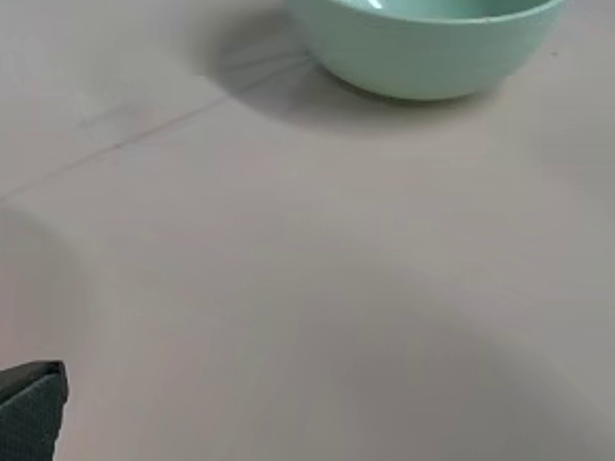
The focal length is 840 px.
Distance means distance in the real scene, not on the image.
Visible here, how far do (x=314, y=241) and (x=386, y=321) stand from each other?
0.160 ft

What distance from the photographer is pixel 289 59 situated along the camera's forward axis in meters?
0.424

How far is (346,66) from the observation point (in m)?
0.372

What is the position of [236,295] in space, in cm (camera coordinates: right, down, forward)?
(-2.5, 2.3, 29.2)

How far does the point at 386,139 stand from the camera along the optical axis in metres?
0.370

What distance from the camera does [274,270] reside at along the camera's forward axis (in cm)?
30.4

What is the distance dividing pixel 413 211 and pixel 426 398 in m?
0.096

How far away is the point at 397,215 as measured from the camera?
12.98 inches

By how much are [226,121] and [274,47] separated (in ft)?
0.232

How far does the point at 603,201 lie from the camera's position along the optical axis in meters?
0.340

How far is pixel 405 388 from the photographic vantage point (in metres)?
0.260

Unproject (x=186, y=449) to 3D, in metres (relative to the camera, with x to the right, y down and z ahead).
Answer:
(-0.035, 0.065, 0.239)

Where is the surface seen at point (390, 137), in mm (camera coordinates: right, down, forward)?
(36, -40, 372)

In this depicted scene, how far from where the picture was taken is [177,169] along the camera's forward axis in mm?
351

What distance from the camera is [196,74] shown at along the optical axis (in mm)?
412

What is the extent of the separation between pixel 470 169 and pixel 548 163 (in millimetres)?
34

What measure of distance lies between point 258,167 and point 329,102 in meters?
0.061

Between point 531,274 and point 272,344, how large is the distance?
0.100 metres
